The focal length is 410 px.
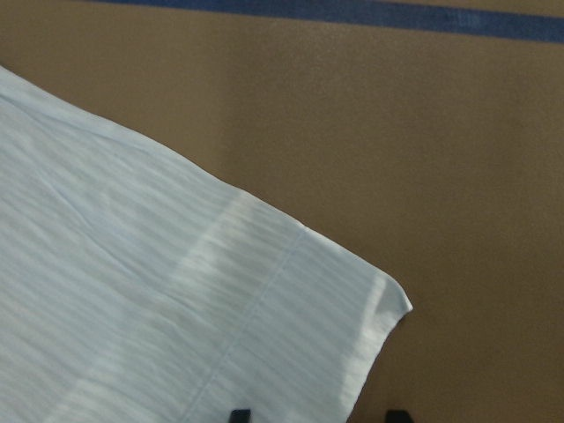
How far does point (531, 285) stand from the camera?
0.148 meters

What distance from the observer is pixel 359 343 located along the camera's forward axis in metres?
0.148

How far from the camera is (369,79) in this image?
0.512 feet

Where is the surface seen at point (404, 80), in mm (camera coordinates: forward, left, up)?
(155, -46, 49)

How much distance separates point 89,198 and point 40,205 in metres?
0.020

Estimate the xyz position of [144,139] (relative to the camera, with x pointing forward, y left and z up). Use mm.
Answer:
(158, 54, 27)

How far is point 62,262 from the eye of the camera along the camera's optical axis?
6.14 inches

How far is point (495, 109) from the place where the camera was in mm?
153

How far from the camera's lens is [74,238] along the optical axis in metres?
0.156

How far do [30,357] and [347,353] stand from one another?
12.0cm

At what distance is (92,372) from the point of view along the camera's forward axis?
152 mm

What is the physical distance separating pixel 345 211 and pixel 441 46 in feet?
0.240

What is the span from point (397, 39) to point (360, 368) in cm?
12.5

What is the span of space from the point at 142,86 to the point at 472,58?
12.8 centimetres

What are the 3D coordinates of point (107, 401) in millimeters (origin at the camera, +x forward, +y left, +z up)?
(151, 65, -71)

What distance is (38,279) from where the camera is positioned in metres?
0.156

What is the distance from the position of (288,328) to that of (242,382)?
0.084ft

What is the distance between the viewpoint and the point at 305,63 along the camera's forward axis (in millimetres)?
158
